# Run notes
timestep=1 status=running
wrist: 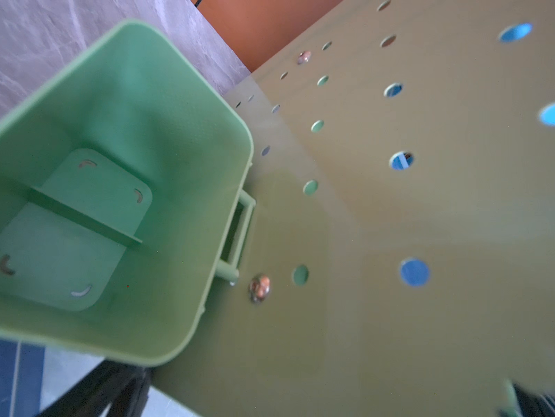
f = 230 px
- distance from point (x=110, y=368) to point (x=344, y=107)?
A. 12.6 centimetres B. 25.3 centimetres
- A.
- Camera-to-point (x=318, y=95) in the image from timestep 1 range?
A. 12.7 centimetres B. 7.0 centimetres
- A.
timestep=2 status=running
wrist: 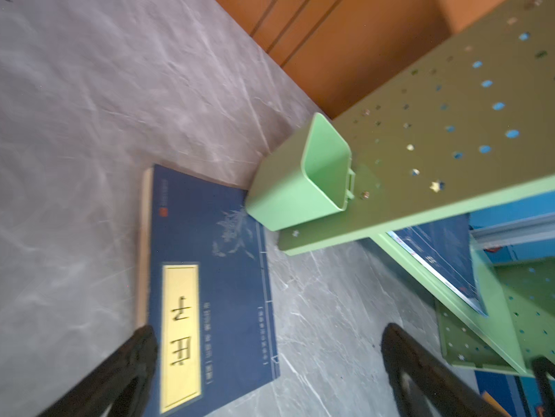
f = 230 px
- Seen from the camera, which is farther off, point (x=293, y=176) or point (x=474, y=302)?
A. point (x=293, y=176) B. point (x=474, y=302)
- B.
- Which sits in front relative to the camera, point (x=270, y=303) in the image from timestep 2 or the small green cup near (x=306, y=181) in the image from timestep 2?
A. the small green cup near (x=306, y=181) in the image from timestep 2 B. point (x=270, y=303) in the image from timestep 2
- A.
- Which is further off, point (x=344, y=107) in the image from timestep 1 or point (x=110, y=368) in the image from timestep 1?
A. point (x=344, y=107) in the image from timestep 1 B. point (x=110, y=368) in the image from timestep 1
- A.
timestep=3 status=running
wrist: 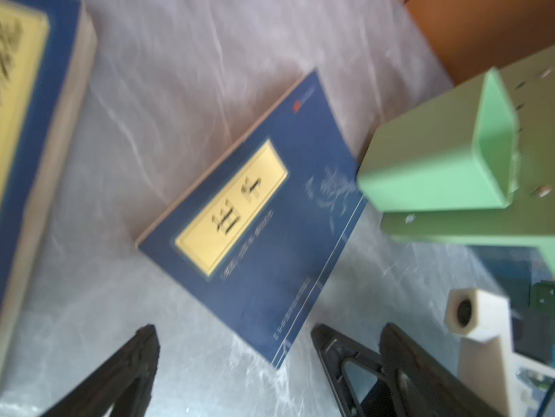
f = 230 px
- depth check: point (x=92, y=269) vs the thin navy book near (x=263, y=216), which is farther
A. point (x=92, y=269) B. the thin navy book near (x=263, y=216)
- B.
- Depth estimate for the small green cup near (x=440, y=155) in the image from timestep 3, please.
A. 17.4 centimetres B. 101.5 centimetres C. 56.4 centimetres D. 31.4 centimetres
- A.
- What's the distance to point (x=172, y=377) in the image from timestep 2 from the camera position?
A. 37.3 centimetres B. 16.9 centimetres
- B.
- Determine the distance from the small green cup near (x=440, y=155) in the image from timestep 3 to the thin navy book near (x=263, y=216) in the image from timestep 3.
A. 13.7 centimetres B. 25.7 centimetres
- A.
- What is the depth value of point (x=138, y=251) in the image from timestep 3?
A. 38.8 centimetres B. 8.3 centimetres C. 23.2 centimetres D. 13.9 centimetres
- D.
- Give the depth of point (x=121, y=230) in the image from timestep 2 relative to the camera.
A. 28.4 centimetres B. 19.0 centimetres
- B.
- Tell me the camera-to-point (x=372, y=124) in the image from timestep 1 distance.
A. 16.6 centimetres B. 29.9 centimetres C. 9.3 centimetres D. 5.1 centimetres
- C.
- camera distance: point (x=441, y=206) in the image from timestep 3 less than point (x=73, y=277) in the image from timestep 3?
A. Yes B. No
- B.
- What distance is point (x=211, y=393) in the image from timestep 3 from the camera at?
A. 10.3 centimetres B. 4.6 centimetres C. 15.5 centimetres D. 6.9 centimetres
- C.
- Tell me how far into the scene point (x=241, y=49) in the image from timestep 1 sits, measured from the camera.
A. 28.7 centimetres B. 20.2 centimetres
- A.
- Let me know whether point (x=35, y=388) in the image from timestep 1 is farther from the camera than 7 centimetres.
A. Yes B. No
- A.
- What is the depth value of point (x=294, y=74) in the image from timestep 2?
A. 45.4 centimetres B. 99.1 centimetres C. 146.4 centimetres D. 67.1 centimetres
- A.
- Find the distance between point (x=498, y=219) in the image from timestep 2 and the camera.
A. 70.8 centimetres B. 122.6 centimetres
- A.
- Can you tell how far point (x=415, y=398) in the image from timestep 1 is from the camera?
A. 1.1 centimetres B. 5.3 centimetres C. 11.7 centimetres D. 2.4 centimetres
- B.
